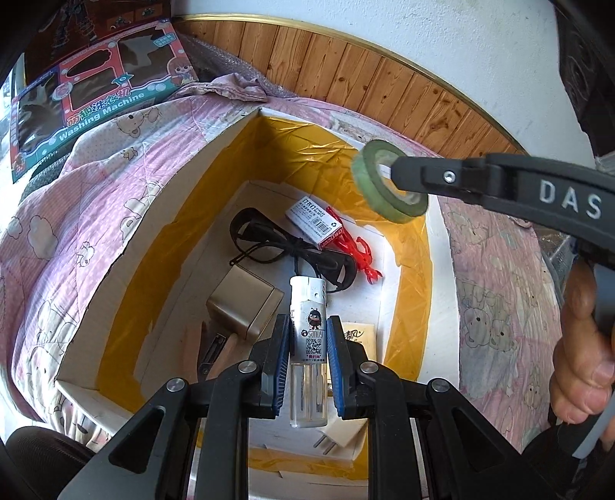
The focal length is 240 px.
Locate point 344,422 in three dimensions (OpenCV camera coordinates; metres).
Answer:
(0.033, 0.145, 0.175)

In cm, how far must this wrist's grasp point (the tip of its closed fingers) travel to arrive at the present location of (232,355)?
10.9

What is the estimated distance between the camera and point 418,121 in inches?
20.73

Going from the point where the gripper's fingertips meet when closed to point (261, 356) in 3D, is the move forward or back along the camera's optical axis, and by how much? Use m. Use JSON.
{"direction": "back", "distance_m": 0.040}

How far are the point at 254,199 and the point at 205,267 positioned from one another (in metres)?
0.117

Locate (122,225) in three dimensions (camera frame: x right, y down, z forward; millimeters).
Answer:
(-236, -44, 231)

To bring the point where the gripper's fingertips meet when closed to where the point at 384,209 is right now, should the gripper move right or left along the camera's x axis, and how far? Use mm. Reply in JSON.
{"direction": "right", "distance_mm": 36}

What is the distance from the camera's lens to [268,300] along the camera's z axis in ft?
0.630

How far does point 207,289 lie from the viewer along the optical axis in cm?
22.7

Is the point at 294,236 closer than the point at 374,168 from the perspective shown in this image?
No

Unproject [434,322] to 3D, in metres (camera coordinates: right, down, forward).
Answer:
(0.102, 0.049, 0.165)

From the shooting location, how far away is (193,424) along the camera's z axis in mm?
61

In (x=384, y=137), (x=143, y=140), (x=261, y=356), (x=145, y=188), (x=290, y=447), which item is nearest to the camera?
(x=261, y=356)

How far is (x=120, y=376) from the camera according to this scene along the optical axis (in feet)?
0.399

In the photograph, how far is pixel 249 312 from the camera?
0.182 meters

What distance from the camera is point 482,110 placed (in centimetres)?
42.2

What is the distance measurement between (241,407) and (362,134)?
0.610 meters

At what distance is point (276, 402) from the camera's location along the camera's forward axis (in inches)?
2.75

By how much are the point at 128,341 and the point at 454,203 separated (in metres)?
0.640

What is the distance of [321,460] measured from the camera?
158 millimetres

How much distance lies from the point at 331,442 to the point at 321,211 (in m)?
0.258

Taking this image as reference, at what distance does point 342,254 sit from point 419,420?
214mm

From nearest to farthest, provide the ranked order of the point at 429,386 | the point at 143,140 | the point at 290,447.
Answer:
1. the point at 429,386
2. the point at 290,447
3. the point at 143,140

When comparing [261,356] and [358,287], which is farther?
[358,287]

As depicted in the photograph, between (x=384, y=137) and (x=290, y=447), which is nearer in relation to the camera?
(x=290, y=447)

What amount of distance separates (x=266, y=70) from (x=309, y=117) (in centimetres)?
21.3

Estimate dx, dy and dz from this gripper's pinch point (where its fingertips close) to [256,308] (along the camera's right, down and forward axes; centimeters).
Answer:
(-4.1, 0.4, 5.5)
